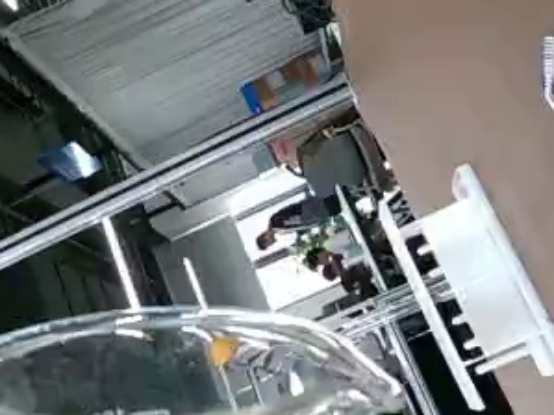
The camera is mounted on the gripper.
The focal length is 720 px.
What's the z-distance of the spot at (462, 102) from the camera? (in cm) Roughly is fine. 65 centimeters
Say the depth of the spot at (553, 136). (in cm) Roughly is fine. 47 centimeters
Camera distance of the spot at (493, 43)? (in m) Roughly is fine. 0.51 meters
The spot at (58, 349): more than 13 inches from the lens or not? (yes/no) no
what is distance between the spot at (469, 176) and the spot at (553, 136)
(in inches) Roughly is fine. 10 inches
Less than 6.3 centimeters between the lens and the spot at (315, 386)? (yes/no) no
